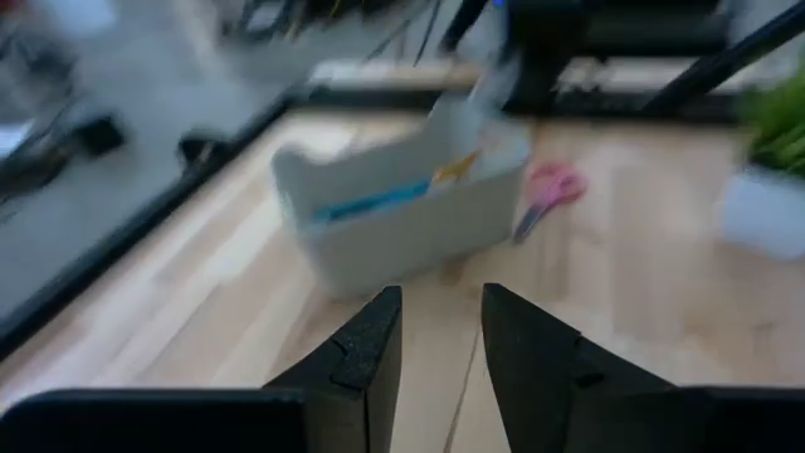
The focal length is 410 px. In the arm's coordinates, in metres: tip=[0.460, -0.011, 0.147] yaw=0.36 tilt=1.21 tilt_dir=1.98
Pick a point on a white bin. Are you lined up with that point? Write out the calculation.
White bin: at (403, 215)
Going straight down, the gripper lands: below the picture
Error right in the picture: about -0.024 m
Error up in the picture: about 0.152 m
Picture right, in the arm's axes = (cos(yaw), sin(yaw)) = (cos(0.36), sin(0.36)) = (0.936, 0.352)
Picture up, in the arm's axes = (-sin(yaw), cos(yaw)) = (-0.352, 0.936)
Move = error right * picture right + error up * picture up = -0.024 * (0.936, 0.352) + 0.152 * (-0.352, 0.936) = (-0.076, 0.134) m
Goal = tip + move = (0.460, -0.011) + (-0.076, 0.134) = (0.384, 0.123) m
Distance to move = sqrt((-0.076)^2 + 0.134^2) = 0.154 m
Lined up (within 0.02 m)? 0.154 >= 0.02, so no
